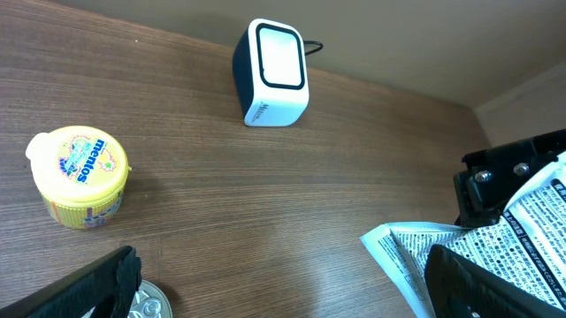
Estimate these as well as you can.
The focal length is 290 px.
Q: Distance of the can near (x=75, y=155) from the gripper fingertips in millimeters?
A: 168
